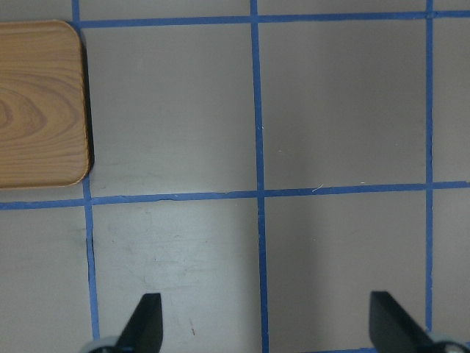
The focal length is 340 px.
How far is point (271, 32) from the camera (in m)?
0.467
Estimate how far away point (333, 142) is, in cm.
47.7
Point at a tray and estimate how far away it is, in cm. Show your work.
Position in the image: (37, 103)
Endpoints: (46, 20), (46, 186)
Size in pixels = 186 - 20 = 166 px
Actual size ~ 22.3 cm
Distance from the camera = focal length * actual size / size in pixels = 340 * 22.3 / 166 = 45.7 cm
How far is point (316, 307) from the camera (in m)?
0.491
